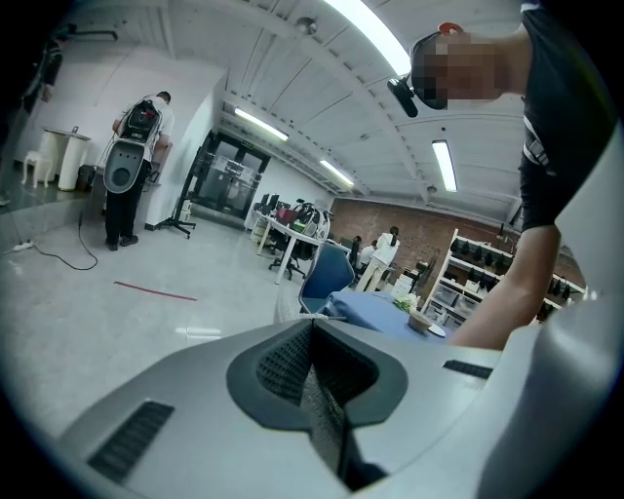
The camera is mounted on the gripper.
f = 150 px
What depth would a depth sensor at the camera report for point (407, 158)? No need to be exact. The camera depth at point (407, 158) is 7 ft.
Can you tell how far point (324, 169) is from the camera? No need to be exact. Point (324, 169) appears at a camera distance of 14 ft.
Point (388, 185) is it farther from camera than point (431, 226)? yes
